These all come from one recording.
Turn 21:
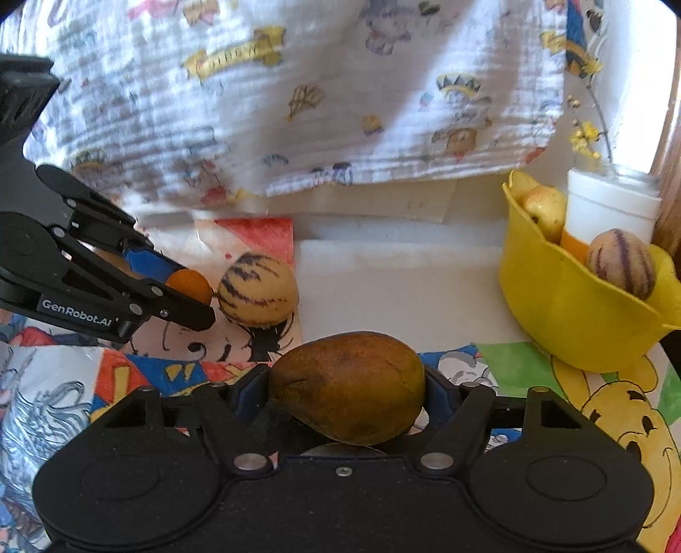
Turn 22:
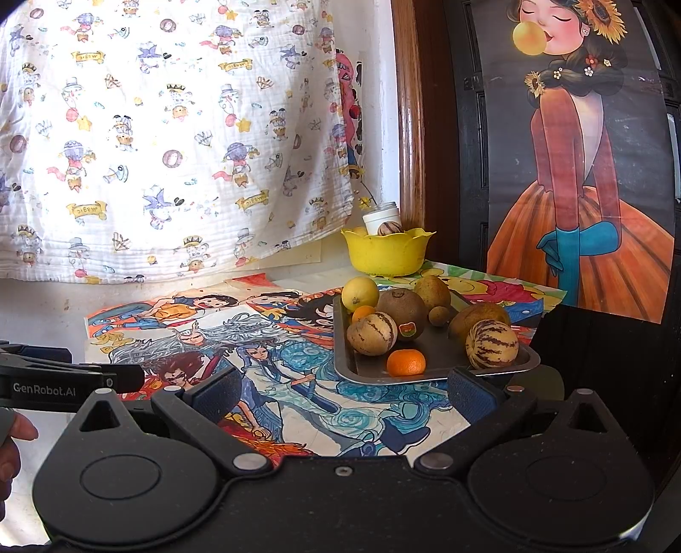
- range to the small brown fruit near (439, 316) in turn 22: 397 millimetres
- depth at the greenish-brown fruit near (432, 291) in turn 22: 427 millimetres
